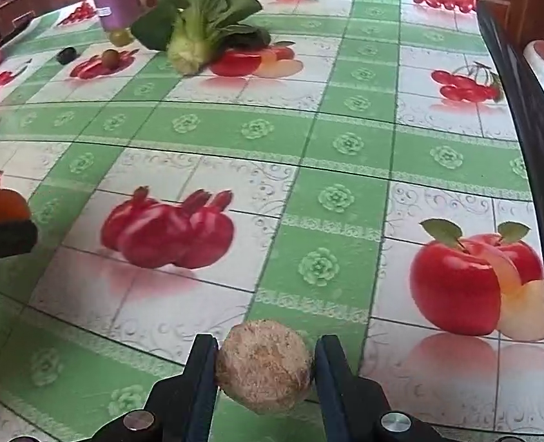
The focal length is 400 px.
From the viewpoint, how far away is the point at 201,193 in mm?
245

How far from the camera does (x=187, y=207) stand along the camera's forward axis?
23.8 cm

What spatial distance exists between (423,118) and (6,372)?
1.059 ft

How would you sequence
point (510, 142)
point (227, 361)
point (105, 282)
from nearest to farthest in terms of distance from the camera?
point (227, 361) → point (105, 282) → point (510, 142)

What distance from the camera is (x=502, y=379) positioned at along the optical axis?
0.491 feet

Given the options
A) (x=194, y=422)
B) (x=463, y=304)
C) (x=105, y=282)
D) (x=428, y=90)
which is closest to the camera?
(x=194, y=422)

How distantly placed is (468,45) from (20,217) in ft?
1.385

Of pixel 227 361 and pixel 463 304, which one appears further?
pixel 463 304

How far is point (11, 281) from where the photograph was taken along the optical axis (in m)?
0.215

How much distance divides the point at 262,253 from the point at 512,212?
0.499ft

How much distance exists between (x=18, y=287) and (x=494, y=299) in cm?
27.6

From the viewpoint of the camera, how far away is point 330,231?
0.706ft

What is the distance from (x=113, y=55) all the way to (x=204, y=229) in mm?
270

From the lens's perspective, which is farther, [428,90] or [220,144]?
[428,90]

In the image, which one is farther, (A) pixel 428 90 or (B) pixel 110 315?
(A) pixel 428 90

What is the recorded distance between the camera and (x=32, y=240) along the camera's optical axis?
0.609ft

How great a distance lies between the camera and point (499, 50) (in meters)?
0.333

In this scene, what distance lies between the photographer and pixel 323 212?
0.737 feet

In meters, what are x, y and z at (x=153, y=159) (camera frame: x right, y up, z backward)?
(-0.084, 0.044, -0.272)

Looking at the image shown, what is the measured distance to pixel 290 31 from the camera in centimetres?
39.1

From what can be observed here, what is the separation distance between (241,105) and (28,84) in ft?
1.018

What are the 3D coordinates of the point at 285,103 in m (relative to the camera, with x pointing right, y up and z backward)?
(0.010, 0.091, -0.299)

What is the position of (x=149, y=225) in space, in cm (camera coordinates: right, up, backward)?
(-7.4, -0.2, -23.2)
